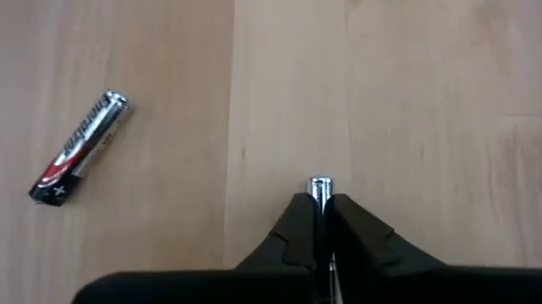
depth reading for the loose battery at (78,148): 97 mm
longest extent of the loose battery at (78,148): 41 mm
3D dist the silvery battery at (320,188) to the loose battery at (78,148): 79 mm
